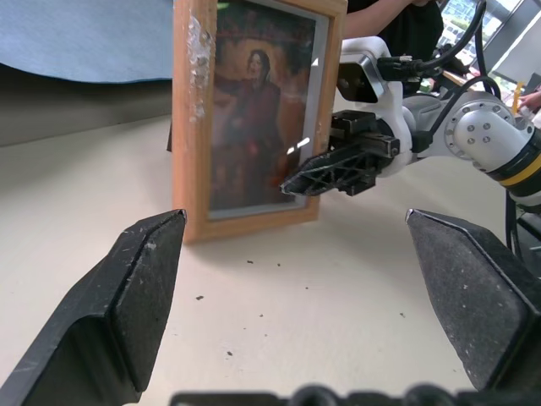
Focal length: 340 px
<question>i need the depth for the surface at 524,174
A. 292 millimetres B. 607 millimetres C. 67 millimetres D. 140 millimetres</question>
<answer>A</answer>
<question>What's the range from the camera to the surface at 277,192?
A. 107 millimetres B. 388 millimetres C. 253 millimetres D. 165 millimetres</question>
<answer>C</answer>
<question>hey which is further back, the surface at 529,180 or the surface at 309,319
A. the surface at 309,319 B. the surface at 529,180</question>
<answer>B</answer>
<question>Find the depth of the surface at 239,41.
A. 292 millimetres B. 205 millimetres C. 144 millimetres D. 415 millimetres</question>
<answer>B</answer>
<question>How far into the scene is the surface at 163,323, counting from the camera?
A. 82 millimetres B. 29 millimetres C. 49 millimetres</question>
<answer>A</answer>
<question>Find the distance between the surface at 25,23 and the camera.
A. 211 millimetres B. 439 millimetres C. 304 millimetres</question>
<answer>C</answer>
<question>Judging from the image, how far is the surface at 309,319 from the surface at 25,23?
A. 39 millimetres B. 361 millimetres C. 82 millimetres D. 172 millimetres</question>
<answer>B</answer>
